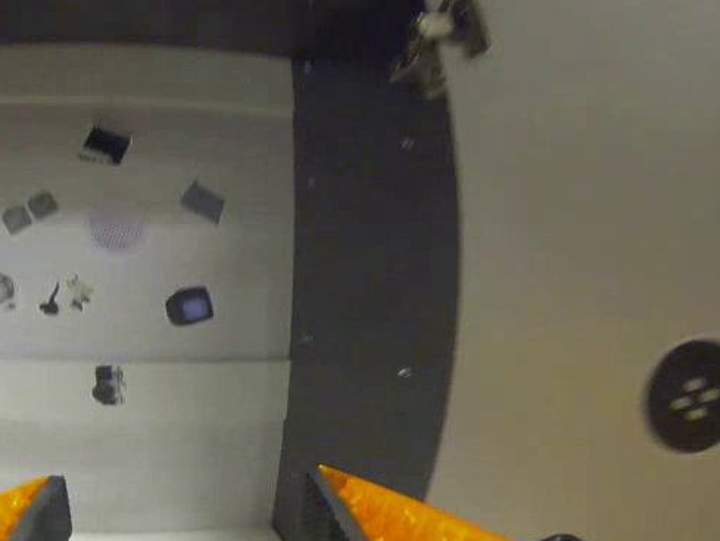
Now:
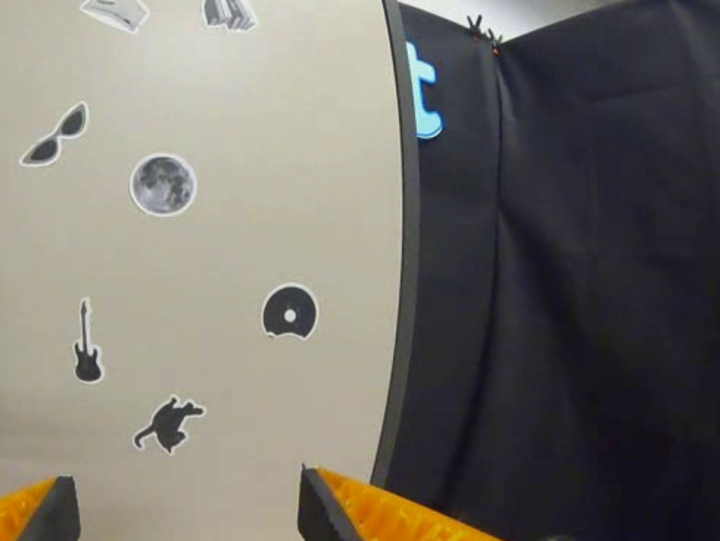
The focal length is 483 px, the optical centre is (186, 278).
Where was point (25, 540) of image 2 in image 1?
on the gripper
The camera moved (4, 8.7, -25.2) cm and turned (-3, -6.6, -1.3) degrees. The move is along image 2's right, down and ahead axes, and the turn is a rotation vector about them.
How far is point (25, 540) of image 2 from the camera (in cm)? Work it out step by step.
In image 1: it moves with the camera, so can't triangulate
Depth ≈ 10.2 cm
